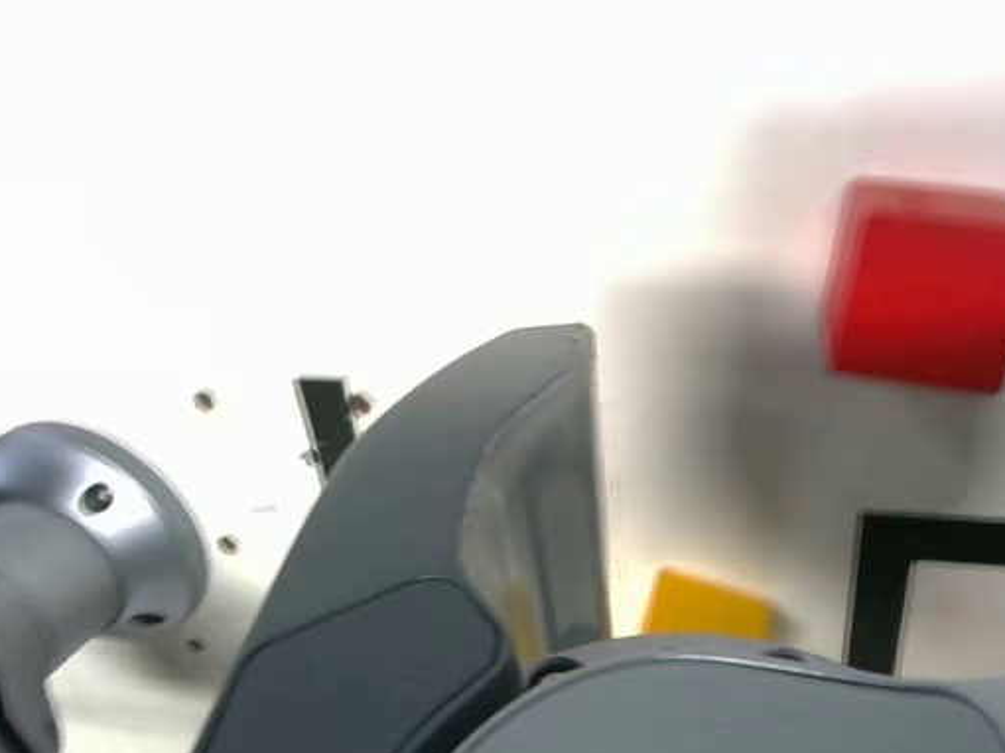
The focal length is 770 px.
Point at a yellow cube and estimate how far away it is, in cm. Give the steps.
Location: (708, 608)
Edges: (648, 599), (772, 606)
Apparent size = sqrt((772 - 648)**2 + (606 - 599)**2) = 124 px
Physical size ~ 4.3 cm
Distance = focal length * physical size / apparent size = 770 * 4.3 / 124 = 26.7 cm
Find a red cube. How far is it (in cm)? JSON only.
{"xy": [940, 286], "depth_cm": 16.8}
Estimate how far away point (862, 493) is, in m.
0.241
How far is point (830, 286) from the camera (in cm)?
20.4
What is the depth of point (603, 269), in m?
0.227
